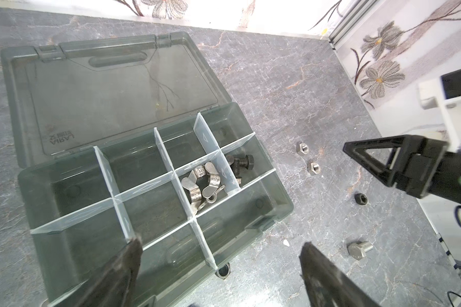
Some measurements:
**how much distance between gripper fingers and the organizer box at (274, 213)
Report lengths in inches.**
approx 8.3 inches

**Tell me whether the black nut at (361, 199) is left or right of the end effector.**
That's right.

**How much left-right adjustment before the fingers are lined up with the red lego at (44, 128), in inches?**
This photo doesn't show any red lego.

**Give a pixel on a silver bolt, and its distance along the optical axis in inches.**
(358, 250), 12.4 inches

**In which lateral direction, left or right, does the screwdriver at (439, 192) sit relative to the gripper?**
I don't see any screwdriver in this image.

